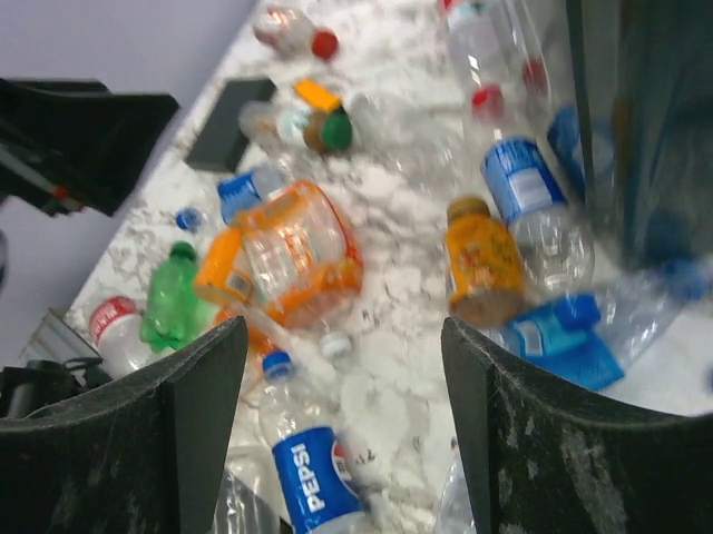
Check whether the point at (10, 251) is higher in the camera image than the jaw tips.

Yes.

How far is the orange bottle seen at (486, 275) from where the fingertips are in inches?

Distance is 8.8 inches.

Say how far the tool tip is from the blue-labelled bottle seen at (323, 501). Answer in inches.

Around 10.1 inches to the blue-labelled bottle seen at (323, 501).

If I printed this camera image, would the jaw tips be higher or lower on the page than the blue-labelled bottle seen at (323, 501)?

The jaw tips are higher in the camera image.

